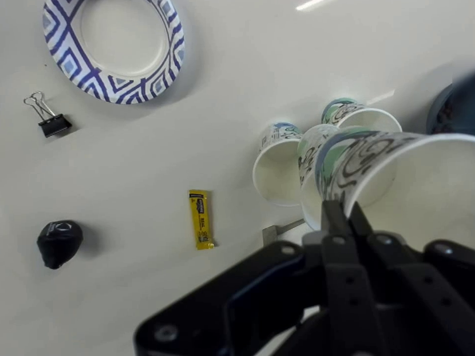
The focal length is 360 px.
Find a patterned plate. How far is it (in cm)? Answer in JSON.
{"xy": [115, 38], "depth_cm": 43.9}
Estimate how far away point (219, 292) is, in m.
0.100
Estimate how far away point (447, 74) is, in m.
0.505
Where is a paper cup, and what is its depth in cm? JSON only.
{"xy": [275, 168], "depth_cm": 49.1}
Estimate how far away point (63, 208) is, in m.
0.543
